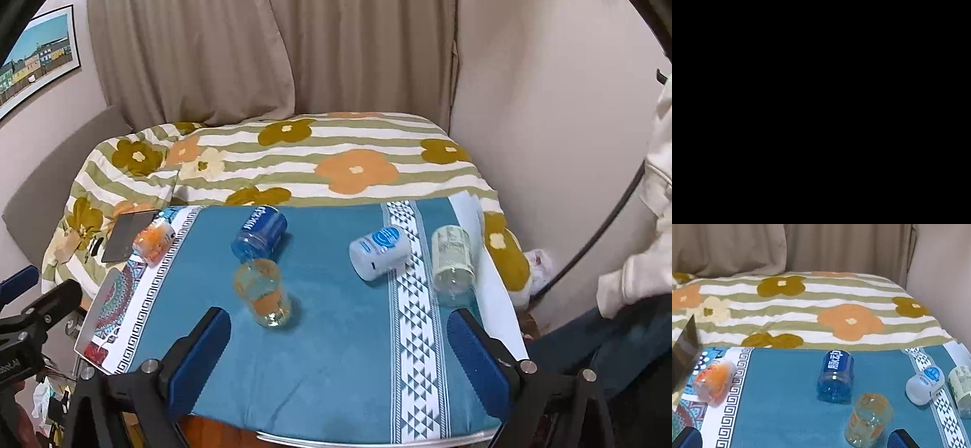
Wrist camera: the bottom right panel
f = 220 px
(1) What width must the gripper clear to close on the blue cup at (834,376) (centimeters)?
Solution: 6.2cm
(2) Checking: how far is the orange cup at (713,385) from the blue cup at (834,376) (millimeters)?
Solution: 217mm
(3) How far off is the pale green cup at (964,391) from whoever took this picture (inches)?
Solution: 13.9in
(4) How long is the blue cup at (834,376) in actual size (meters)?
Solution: 0.101m
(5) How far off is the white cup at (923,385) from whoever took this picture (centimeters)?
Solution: 36.2cm
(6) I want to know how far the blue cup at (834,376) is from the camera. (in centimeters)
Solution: 37.6cm
